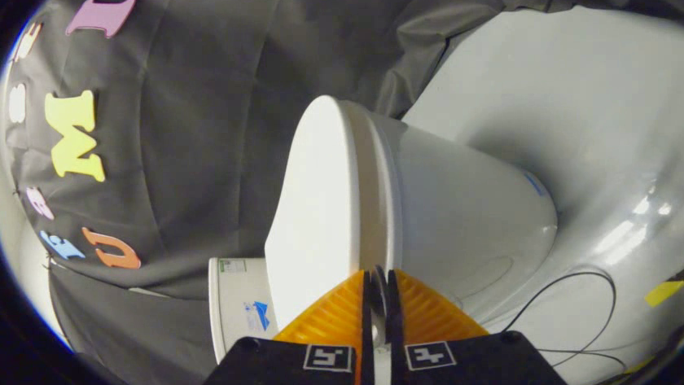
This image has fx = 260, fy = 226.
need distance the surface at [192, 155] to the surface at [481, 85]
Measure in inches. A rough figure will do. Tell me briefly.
Roughly 40 inches in a straight line.
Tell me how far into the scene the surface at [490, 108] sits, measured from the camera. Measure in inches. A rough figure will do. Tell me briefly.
It's 20 inches away.
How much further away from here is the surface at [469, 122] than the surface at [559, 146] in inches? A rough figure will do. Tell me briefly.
It's 10 inches deeper.
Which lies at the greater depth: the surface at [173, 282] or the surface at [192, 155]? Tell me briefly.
I think the surface at [173, 282].
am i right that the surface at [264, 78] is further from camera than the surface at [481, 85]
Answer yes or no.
yes
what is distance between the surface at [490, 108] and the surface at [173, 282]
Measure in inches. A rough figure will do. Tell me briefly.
73 inches or so.
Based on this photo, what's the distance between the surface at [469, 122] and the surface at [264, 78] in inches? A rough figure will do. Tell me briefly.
My estimate is 27 inches.
